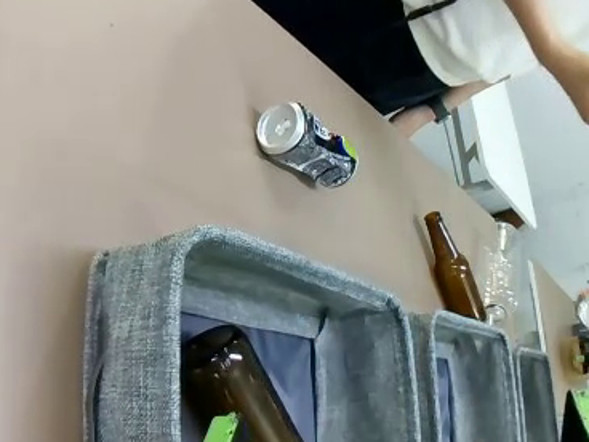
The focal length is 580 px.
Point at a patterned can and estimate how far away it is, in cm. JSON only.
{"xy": [293, 136], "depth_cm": 50.2}
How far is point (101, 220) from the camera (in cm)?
35.1
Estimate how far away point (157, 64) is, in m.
0.42
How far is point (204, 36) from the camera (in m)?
0.48
